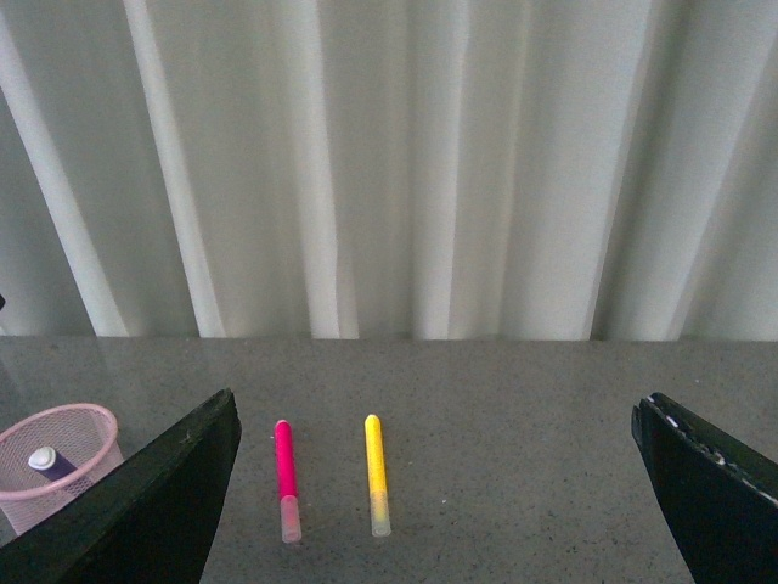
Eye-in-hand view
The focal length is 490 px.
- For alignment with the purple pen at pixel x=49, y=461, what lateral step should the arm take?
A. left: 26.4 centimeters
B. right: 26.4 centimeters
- A
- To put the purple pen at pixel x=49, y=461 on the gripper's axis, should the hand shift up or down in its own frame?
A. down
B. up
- A
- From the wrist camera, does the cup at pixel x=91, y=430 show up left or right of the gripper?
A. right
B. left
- B
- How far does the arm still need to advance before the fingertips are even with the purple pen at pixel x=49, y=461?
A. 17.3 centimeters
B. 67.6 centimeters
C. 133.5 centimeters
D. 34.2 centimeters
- A
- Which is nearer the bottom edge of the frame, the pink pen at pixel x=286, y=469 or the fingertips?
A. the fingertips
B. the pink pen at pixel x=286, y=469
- B
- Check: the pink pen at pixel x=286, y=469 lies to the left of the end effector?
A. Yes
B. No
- A
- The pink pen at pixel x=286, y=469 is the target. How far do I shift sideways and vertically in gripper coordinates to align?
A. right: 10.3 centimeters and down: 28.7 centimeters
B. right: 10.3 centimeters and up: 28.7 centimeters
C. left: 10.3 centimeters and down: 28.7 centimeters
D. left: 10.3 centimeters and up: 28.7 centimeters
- C
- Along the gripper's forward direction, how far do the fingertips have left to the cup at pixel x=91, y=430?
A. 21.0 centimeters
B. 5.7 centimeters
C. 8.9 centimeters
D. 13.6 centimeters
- A
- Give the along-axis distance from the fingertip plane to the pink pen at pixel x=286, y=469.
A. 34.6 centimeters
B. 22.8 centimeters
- B
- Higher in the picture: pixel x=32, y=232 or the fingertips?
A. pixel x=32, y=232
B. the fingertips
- A
